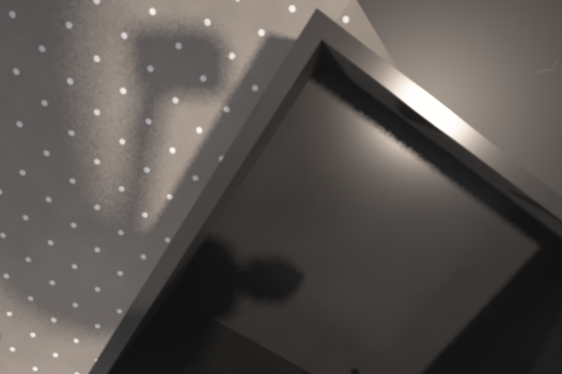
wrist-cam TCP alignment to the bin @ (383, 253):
6 cm to the right, then 2 cm up
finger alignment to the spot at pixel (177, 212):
7 cm to the left, then 4 cm up
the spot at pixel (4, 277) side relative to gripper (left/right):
left
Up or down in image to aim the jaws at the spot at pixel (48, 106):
up
